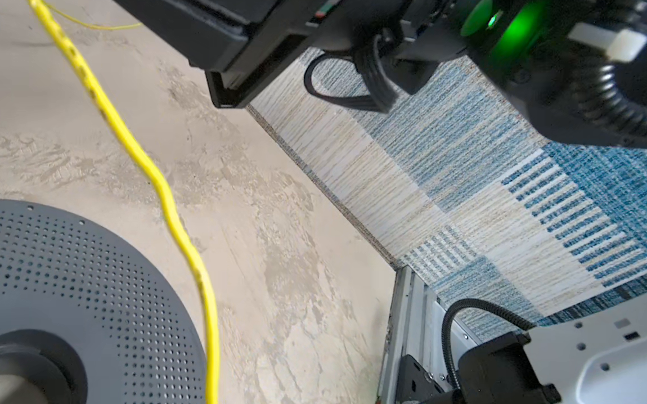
farther of pixel (611,106) and pixel (321,211) = pixel (321,211)
farther of pixel (458,137) and pixel (44,146) = pixel (458,137)
farther of pixel (99,191) and pixel (535,201) = pixel (535,201)
depth of pixel (616,108) (metres) = 0.17
distance pixel (321,211) to pixel (99,191) (metres) = 0.36
Distance (pixel (44,146), pixel (458,137)) (metres) = 0.55
